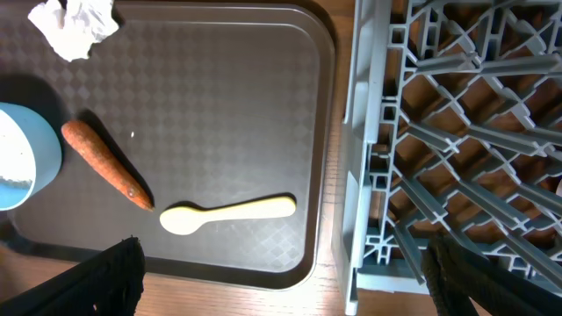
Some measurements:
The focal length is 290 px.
1. Which way, left or right, should the carrot be pushed, as seen from the camera, to bring it to the middle of the picture?
right
2. If this photo were flipped top-to-bottom, on which side of centre would the carrot be: right or left?
left
